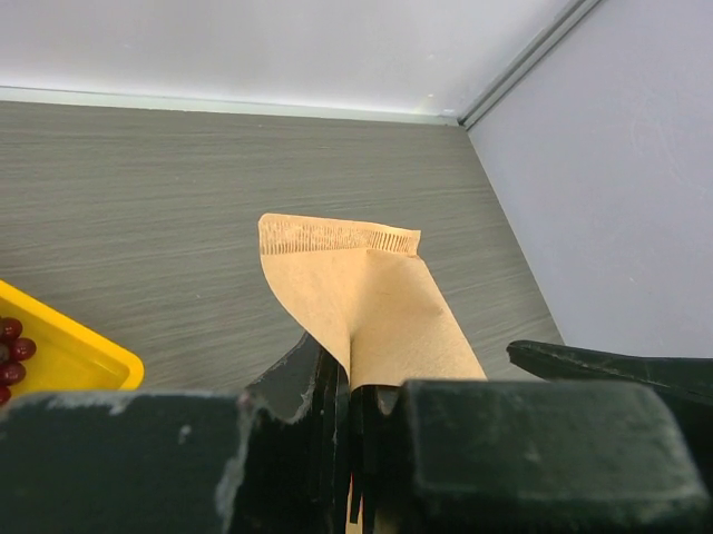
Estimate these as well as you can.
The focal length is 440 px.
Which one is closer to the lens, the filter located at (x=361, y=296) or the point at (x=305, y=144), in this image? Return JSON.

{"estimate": "filter located at (x=361, y=296)"}

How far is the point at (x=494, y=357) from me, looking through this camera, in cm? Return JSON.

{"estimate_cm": 66.7}

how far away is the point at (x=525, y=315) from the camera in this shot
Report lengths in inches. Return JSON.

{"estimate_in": 29.1}

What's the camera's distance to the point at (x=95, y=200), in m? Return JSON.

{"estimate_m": 0.484}

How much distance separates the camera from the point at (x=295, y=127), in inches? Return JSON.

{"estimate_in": 26.4}

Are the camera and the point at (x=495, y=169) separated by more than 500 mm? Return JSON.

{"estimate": true}

